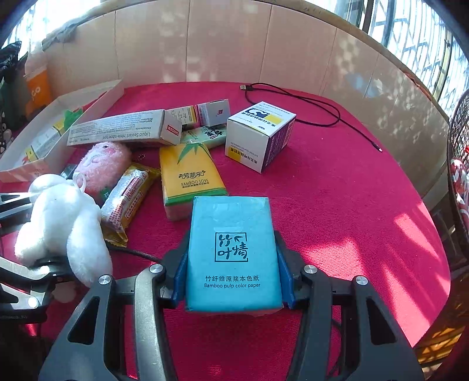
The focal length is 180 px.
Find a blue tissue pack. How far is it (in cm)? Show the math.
Pixel: (232, 264)
Opposite edges: (187, 255), (277, 253)
Apparent size = sqrt((277 - 187)^2 + (255 - 253)^2) = 90 px
Physical size ≈ 4.9 cm
Distance = focal length * physical size / apparent size = 180 * 4.9 / 90 = 9.8 cm
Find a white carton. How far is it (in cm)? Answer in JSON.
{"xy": [258, 135], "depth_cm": 16.7}
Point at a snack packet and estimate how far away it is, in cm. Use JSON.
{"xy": [126, 202], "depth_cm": 13.3}
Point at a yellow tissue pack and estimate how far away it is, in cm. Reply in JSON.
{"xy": [190, 176], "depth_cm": 14.8}
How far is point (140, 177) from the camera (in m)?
0.15
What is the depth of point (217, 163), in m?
0.20
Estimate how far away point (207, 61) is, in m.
0.37
